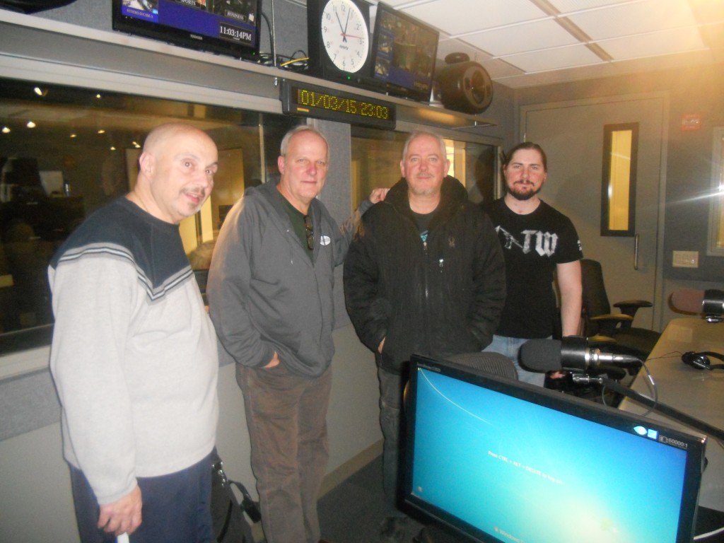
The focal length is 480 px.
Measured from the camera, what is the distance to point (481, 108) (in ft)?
10.3

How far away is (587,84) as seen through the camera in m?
4.38

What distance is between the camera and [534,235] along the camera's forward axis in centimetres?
242

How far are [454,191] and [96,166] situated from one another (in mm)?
1457

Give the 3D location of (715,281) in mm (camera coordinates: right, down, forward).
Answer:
(2923, 85, 3986)

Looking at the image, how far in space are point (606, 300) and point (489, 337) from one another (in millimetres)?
2007

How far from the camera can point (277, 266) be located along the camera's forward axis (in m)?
1.79

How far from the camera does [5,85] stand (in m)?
1.47

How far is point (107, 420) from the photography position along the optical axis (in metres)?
1.08

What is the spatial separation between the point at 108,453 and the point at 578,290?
7.38ft

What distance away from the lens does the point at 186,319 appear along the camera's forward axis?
1.30m

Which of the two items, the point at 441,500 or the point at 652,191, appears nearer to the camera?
the point at 441,500

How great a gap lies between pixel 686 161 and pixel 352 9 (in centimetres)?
328

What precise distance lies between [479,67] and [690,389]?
2215mm

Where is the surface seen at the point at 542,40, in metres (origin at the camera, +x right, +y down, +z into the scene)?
(1.19, -1.52, 3.17)

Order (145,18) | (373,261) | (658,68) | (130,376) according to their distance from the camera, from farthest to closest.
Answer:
(658,68) > (373,261) > (145,18) > (130,376)

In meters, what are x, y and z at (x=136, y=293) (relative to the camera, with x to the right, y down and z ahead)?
(-0.54, 0.05, 1.14)

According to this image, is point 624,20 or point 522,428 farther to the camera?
point 624,20

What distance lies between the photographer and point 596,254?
176 inches

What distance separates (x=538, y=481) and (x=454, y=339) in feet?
4.03

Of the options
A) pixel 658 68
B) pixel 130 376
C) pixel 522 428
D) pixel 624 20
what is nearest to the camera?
pixel 522 428

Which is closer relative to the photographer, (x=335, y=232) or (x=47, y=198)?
(x=47, y=198)

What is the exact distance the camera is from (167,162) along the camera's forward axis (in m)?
1.28
